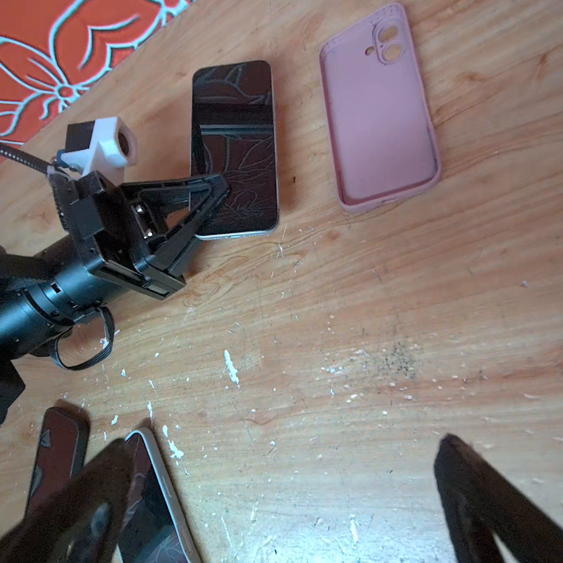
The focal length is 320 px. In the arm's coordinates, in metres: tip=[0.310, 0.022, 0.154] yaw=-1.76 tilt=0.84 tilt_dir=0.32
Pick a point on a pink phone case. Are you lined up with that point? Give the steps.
Pink phone case: at (379, 111)
Where the gripper would land, going straight down: (379, 397)
Offset right in the picture ≈ 0.017 m
Offset up in the picture ≈ 0.199 m
Picture right, in the arm's axes = (cos(yaw), sin(yaw)) = (cos(-1.76), sin(-1.76)) = (-0.188, -0.982)
Picture up, in the arm's axes = (-sin(yaw), cos(yaw)) = (0.982, -0.188)
Move = offset right * picture right + offset up * picture up = 0.017 * (-0.188, -0.982) + 0.199 * (0.982, -0.188) = (0.192, -0.054) m
Target = tip + move = (0.310, 0.022) + (0.192, -0.054) = (0.502, -0.032) m
Distance to move = sqrt(0.192^2 + (-0.054)^2) = 0.199 m
Lined up (within 0.02 m)? 0.199 >= 0.02, so no
